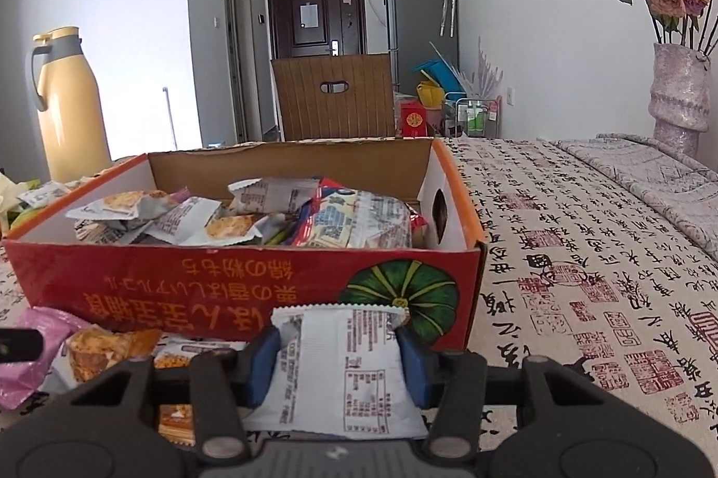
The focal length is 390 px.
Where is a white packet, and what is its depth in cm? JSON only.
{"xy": [257, 195], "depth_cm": 27.0}
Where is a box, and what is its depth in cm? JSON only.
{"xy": [222, 293], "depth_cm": 19.3}
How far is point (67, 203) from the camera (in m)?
0.29
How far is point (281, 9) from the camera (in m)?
4.13
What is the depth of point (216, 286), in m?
0.19
